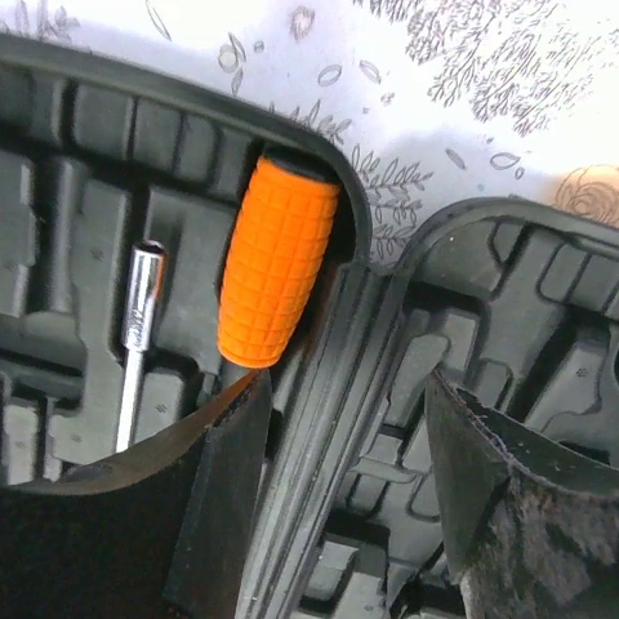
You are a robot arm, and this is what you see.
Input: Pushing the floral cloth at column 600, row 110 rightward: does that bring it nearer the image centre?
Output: no
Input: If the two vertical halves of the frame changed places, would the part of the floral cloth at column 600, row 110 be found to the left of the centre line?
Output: yes
